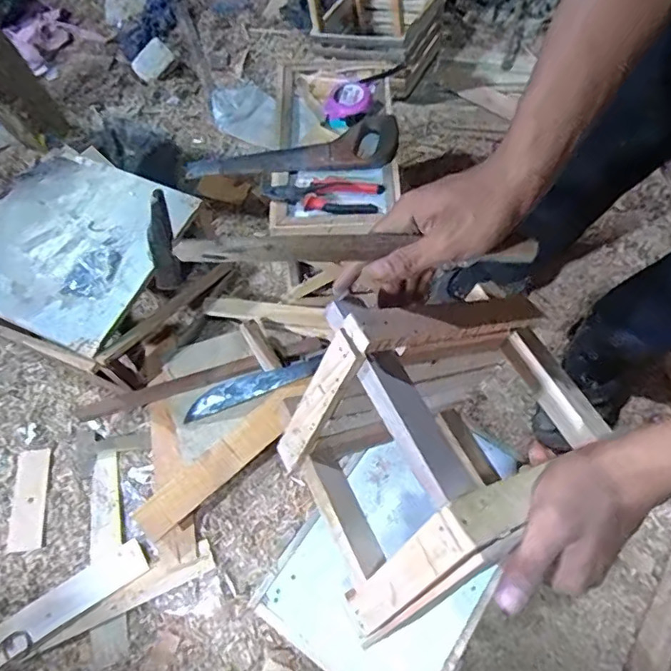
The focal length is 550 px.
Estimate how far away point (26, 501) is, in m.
0.903
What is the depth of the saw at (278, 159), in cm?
87.7
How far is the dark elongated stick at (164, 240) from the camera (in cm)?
38.0
